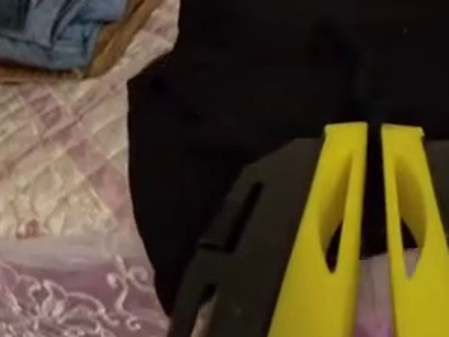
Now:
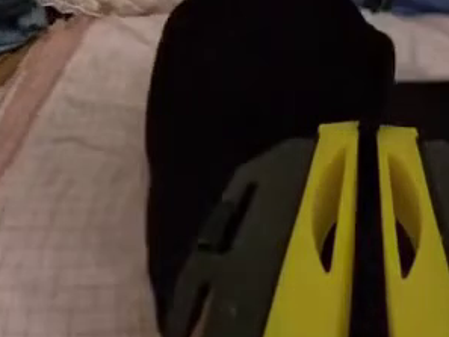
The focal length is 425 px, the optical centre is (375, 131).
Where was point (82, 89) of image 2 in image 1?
out of view
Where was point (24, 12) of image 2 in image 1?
out of view
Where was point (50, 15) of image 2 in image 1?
out of view
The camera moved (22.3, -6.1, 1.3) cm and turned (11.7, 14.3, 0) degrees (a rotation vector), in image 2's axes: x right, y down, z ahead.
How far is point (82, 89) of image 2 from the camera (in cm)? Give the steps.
In image 1: out of view, so can't triangulate
Depth ≈ 68.0 cm
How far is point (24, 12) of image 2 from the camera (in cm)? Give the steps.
In image 1: out of view, so can't triangulate
Depth ≈ 77.1 cm
